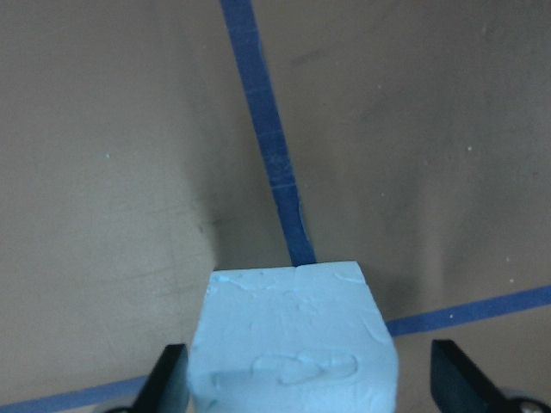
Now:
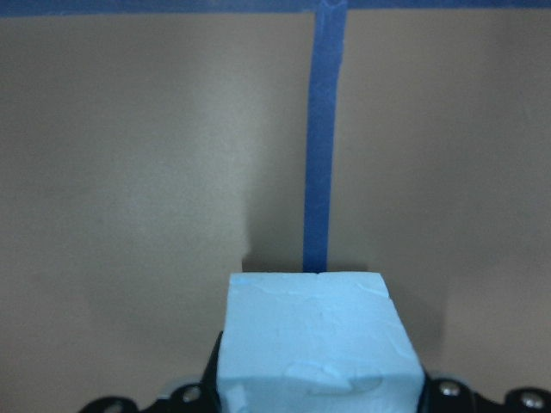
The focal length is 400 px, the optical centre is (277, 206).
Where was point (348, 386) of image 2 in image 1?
moved
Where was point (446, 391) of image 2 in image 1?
on the gripper
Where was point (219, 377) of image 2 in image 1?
moved
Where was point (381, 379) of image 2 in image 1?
moved
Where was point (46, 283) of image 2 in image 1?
out of view
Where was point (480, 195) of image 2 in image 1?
out of view
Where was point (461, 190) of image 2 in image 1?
out of view
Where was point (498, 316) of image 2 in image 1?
out of view
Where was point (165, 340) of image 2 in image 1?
out of view
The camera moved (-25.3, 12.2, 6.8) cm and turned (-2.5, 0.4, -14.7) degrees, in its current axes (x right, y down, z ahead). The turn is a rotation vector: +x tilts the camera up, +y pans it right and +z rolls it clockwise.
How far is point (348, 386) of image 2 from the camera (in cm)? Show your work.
In image 1: it moved, so can't triangulate
Depth by eye ~ 10.9 cm
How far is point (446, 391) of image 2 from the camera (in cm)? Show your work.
In image 1: it moves with the camera, so can't triangulate
Depth by eye ~ 10.9 cm
